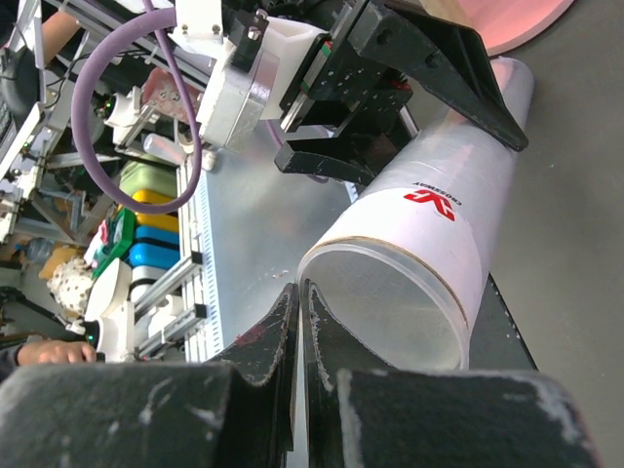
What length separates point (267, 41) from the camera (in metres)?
0.18

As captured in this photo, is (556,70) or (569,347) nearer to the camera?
(569,347)

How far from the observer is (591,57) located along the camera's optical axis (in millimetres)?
383

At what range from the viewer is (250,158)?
77.2 centimetres

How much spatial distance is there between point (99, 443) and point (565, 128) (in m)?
0.47

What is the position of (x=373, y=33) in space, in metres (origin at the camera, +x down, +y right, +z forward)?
(-0.093, 0.028, 0.174)

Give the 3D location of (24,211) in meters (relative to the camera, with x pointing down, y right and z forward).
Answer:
(-0.207, -2.279, 2.998)

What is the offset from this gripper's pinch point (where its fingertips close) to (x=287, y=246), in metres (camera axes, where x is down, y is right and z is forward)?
(-0.005, -0.037, 0.481)

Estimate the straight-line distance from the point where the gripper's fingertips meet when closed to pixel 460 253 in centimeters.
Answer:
6.0

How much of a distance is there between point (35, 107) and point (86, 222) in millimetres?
3246

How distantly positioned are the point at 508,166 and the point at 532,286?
211 mm

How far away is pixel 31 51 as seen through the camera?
0.52m

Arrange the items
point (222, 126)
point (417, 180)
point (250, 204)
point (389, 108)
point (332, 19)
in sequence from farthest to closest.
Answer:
point (250, 204) → point (389, 108) → point (332, 19) → point (222, 126) → point (417, 180)

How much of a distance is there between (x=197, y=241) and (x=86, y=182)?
285.3 centimetres

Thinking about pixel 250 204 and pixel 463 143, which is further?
pixel 250 204

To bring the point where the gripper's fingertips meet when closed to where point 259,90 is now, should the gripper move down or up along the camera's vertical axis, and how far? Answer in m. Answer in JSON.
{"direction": "up", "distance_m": 0.085}

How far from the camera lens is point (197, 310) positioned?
2.407ft

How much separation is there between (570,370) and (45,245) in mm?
4447

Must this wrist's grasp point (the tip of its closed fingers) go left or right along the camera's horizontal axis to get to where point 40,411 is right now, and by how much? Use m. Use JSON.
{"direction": "left", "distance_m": 0.019}

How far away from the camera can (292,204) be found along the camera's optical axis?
0.65 meters

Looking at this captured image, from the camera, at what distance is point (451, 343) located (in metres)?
0.13

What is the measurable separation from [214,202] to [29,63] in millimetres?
391

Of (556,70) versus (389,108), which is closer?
(389,108)

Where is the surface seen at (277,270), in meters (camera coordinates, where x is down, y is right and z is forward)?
(0.055, -0.057, 0.632)

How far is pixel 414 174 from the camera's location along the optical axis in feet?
0.55

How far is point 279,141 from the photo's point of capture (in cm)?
69.3

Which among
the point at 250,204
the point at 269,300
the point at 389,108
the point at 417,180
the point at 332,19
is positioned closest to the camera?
the point at 417,180
